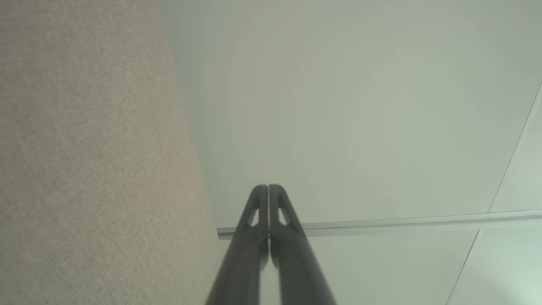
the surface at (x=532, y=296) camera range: 97.4 cm
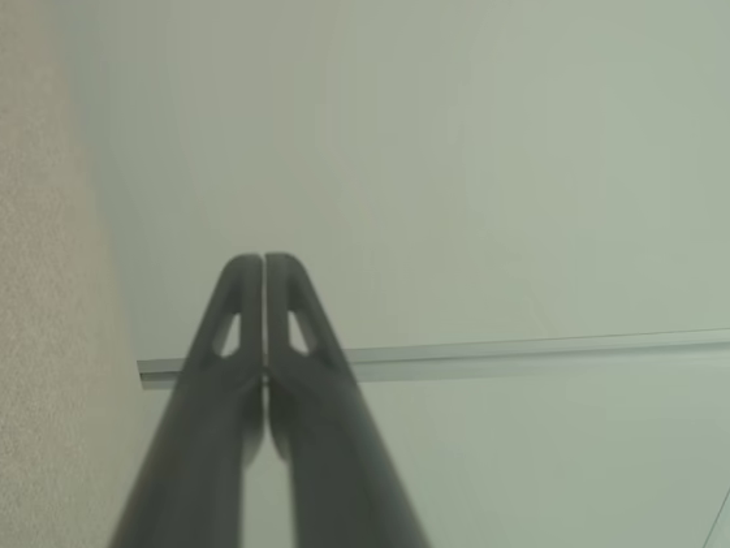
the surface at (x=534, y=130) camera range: 75.8 cm
